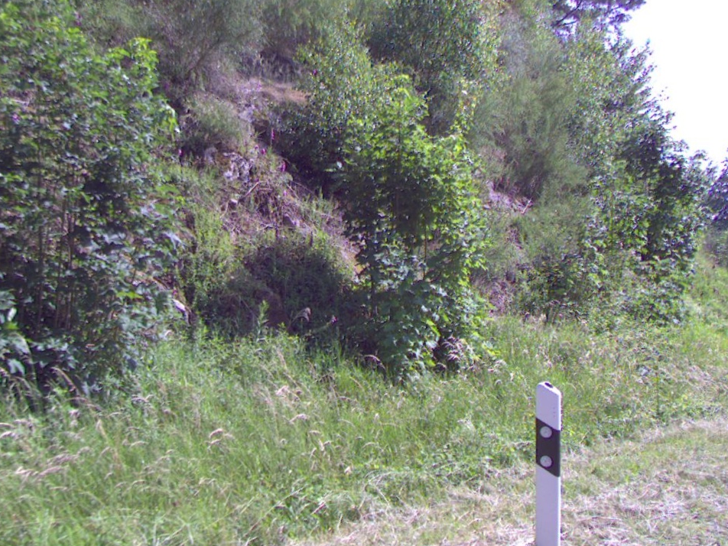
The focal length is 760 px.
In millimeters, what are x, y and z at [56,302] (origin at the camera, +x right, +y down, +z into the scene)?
(-2538, 232, 5991)

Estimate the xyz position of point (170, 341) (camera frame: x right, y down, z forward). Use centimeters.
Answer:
(-174, 59, 664)

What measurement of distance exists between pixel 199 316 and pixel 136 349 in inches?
52.8

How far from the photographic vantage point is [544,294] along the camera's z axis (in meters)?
12.9

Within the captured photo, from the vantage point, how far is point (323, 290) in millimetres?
9356

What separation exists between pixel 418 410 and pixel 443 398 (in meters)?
0.55

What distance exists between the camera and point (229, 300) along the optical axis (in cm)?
847

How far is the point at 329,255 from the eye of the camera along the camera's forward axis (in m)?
10.2

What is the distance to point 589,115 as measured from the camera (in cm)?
1800

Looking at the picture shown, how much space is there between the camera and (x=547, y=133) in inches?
647

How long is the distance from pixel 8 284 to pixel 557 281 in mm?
10140

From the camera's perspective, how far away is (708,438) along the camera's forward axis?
829 centimetres

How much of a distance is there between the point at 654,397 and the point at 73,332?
7.04 meters

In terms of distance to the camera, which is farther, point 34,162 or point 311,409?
point 311,409

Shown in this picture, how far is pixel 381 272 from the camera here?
8.67m

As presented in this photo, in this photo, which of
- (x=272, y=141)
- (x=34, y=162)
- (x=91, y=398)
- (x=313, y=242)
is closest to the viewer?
(x=91, y=398)

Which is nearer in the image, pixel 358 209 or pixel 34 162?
pixel 34 162

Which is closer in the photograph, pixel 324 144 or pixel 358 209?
pixel 358 209

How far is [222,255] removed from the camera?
878 centimetres

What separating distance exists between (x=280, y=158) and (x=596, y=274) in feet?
17.0

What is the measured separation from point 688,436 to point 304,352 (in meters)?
4.11

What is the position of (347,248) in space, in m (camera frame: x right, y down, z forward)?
(-0.25, -0.34, 10.98)

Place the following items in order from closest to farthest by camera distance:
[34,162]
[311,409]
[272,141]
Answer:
[34,162] < [311,409] < [272,141]
